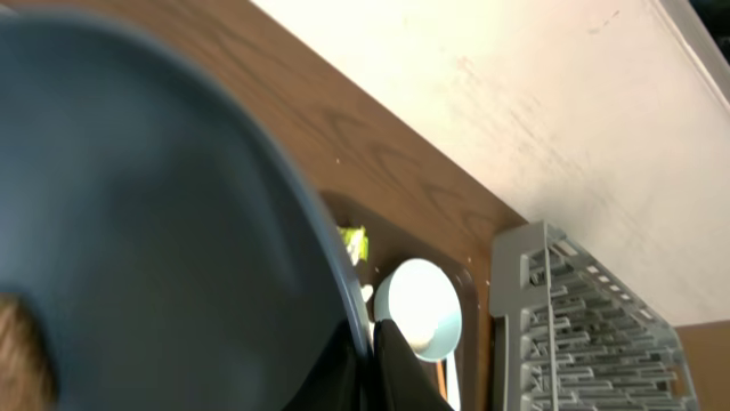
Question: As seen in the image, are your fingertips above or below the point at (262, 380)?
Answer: above

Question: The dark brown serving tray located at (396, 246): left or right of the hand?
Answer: right

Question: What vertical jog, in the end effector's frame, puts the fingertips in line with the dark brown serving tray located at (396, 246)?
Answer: 0.204 metres down

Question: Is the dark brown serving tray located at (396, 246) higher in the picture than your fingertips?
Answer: yes

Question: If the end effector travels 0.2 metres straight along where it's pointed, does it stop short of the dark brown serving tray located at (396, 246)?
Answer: yes

